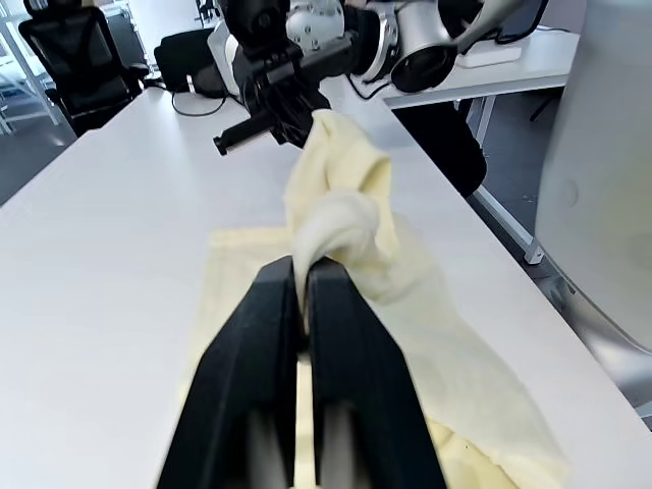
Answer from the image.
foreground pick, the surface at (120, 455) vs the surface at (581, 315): The surface at (120, 455).
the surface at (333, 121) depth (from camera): 0.144m.
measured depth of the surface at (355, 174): 0.132m.
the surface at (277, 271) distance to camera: 0.078m.
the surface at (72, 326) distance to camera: 0.328m.
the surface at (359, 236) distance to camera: 0.095m.
